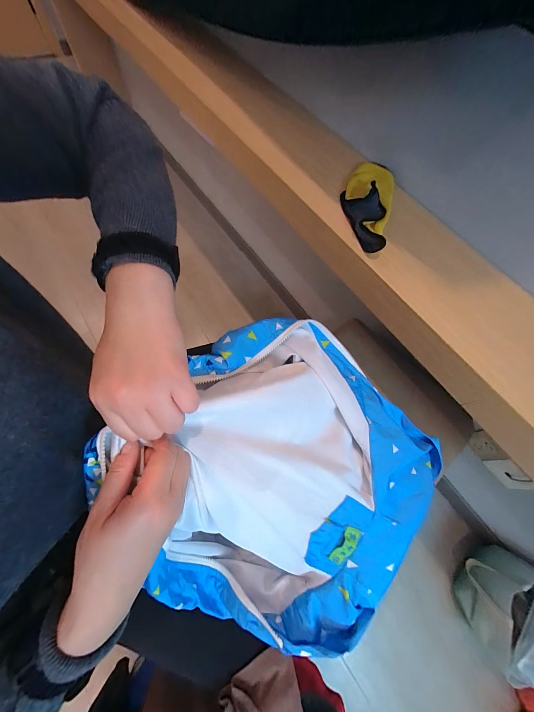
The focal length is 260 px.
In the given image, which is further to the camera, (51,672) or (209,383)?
(209,383)

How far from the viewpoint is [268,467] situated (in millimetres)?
281

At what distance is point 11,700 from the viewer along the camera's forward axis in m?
0.178

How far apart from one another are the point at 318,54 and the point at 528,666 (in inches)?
51.37

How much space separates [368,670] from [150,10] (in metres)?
1.764

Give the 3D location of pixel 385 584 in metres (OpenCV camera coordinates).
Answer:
(0.133, 0.257, 0.291)

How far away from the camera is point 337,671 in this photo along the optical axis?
733 millimetres

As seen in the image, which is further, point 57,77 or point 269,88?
point 269,88

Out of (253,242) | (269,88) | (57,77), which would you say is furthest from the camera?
(253,242)

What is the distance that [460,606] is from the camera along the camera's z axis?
74.3cm

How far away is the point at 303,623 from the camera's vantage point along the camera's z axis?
301mm

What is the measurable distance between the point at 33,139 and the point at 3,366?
0.564 feet

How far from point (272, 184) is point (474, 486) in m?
0.978

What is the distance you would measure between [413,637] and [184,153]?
1.788 metres

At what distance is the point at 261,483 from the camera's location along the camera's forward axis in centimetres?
27.7

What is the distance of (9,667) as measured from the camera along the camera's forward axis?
187mm

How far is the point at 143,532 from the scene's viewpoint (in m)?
0.190

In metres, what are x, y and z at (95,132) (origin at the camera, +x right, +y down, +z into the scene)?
(-0.142, -0.185, 0.214)

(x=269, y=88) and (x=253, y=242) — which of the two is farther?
(x=253, y=242)

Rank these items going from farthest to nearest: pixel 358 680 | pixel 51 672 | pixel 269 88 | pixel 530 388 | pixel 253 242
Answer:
pixel 253 242 > pixel 358 680 > pixel 269 88 > pixel 530 388 > pixel 51 672

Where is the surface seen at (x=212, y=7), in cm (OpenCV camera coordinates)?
(-10.4, -66.0, 48.9)

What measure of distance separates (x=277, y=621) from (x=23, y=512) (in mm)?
323

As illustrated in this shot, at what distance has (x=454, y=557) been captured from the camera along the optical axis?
0.824m
